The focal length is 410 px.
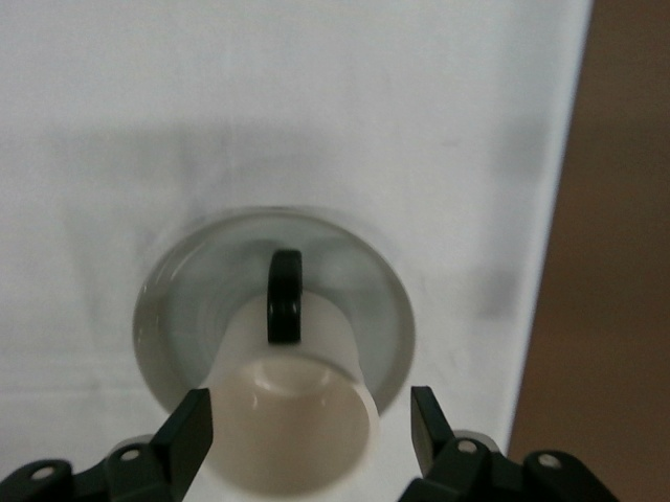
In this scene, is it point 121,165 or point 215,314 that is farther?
point 215,314

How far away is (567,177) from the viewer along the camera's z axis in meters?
0.253

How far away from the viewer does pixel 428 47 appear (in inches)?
8.93

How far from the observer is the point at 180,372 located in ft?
0.922

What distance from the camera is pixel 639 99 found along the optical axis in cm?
24.0

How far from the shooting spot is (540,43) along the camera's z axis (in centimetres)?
22.8

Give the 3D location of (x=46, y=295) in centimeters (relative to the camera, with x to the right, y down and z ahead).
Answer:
(-19.2, 2.8, 26.5)

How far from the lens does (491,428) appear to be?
31.0 centimetres

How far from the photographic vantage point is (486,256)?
0.874 feet

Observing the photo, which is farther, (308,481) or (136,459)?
(308,481)

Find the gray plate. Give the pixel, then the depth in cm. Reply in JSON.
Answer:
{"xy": [356, 272], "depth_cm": 26.0}

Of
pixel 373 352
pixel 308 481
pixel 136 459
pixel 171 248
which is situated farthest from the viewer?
pixel 373 352

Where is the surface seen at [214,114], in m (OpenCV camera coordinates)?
(-0.072, -0.080, 0.234)

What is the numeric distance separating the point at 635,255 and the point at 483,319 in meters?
0.110

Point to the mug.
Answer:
(299, 408)

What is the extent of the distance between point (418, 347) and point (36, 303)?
260 mm

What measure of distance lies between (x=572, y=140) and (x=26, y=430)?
0.427 metres

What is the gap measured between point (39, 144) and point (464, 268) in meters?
0.272

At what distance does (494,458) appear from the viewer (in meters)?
0.109
